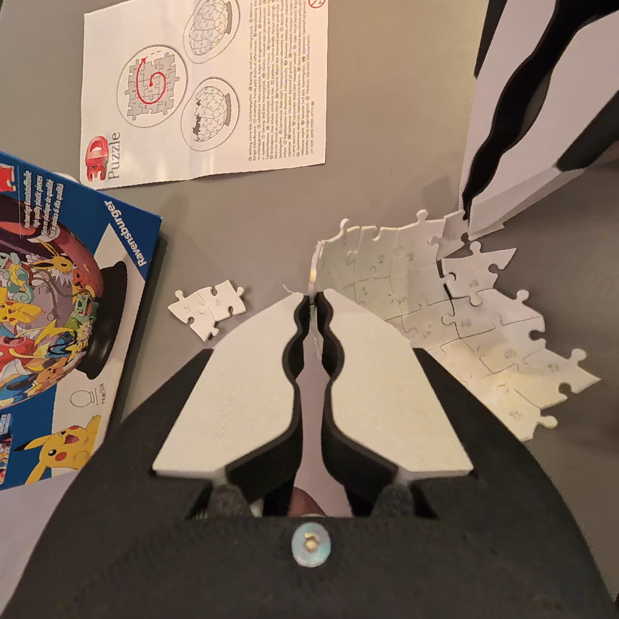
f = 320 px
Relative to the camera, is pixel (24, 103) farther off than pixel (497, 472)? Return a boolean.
True
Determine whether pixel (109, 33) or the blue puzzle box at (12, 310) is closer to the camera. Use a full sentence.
In this photo, of pixel (109, 33) and the blue puzzle box at (12, 310), the one closer to the camera is the blue puzzle box at (12, 310).
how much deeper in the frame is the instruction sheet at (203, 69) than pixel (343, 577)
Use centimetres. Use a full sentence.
Taking pixel (343, 577) as the reference, the instruction sheet at (203, 69) is farther away by 19.8cm.
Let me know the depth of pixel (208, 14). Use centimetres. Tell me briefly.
The estimated depth of pixel (208, 14) from the camera is 24.2cm.
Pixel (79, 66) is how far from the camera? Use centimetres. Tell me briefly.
From the lens, pixel (79, 66) is about 28.0cm away.
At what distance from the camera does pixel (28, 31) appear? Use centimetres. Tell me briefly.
The estimated depth of pixel (28, 31) from the camera is 29.9cm.
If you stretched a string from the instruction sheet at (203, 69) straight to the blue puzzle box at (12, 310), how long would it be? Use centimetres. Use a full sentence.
The Euclidean distance from the instruction sheet at (203, 69) to the blue puzzle box at (12, 310) measures 20.5cm.
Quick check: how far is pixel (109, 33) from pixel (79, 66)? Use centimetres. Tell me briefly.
Pixel (109, 33) and pixel (79, 66) are 3.8cm apart.
